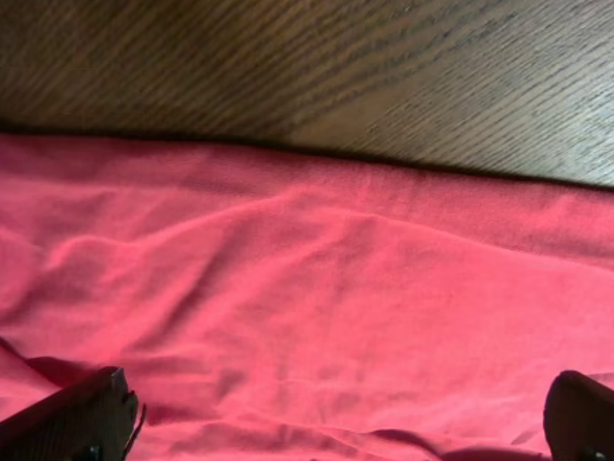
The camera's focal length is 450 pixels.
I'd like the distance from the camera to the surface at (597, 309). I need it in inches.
7.3 inches
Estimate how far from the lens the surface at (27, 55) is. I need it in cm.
14.6 centimeters
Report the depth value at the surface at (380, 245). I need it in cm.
17.6 centimeters
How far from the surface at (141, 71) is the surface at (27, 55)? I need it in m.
0.035 meters
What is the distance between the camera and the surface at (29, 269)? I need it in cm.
18.6 centimeters
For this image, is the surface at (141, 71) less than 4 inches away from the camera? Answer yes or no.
No
